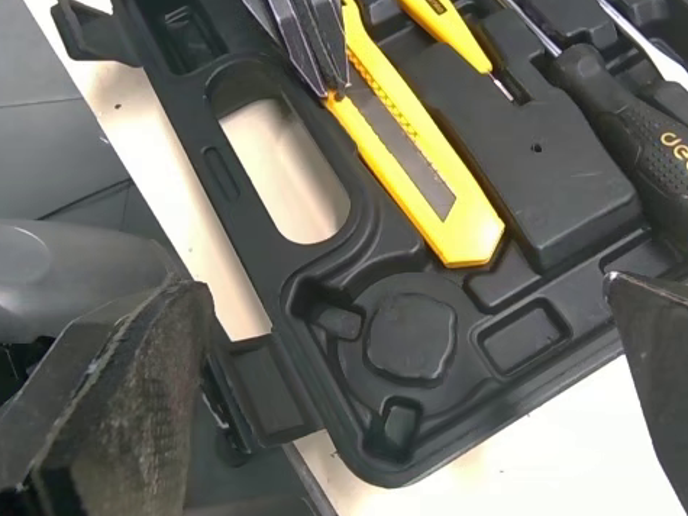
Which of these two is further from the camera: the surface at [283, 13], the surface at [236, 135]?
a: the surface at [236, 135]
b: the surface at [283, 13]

a: the surface at [236, 135]

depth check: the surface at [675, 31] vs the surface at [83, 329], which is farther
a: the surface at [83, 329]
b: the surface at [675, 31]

b: the surface at [675, 31]

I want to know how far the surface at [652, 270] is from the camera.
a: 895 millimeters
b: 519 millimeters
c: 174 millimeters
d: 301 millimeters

c: 174 millimeters

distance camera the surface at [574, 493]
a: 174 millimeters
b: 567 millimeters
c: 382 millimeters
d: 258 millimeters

a: 174 millimeters

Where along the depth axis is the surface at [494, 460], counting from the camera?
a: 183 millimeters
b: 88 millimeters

a: 183 millimeters

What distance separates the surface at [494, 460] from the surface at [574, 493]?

26 millimeters

